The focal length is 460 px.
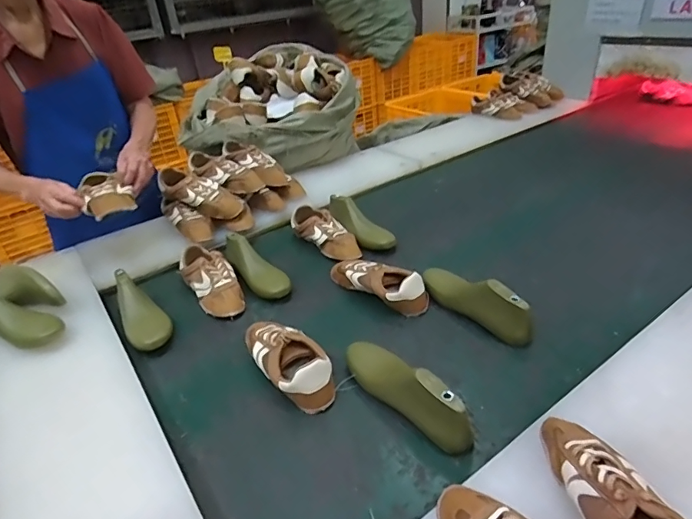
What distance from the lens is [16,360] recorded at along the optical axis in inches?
31.92

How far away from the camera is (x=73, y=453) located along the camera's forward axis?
62.5 cm

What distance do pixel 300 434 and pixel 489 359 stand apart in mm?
345

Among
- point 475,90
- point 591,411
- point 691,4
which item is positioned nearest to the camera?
point 591,411

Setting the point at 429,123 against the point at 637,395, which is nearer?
the point at 637,395

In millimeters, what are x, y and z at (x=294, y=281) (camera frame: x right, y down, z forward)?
(-119, 50, 1063)

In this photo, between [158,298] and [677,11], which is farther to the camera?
[677,11]

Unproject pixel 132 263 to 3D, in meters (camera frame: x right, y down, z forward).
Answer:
(-0.543, 0.010, 1.168)

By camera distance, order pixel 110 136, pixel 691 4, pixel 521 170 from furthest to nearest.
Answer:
pixel 691 4 > pixel 521 170 > pixel 110 136

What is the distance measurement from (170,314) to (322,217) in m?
0.429

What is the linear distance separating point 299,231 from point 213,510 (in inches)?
27.65

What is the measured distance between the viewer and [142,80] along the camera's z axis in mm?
1265

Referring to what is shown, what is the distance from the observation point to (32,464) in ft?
2.032

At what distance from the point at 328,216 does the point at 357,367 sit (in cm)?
49.8

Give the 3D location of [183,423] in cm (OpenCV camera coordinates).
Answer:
(-25.8, 26.1, 73.1)

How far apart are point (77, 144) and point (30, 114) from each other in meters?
0.111

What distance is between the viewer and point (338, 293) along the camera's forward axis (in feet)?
3.231

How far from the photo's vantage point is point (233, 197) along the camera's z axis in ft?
3.958

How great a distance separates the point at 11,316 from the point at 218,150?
0.720 meters

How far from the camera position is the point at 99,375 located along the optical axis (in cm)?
75.0

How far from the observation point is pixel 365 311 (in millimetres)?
925

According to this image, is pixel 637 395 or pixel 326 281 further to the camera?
pixel 326 281

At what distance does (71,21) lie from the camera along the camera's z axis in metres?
1.085
